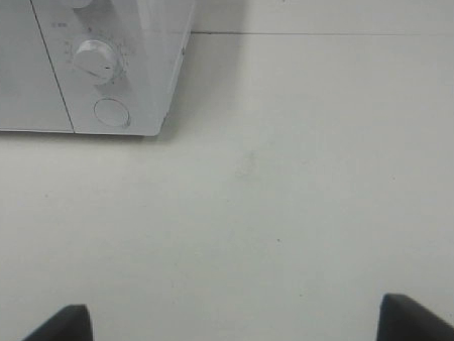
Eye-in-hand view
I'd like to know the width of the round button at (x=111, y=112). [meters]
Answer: 0.035 m
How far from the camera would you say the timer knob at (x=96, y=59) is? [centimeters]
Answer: 44.5 cm
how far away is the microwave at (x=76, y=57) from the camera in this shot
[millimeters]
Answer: 445 mm
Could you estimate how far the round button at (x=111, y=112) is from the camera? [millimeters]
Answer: 505 mm
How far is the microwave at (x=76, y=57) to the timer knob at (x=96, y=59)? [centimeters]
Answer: 1.8 cm
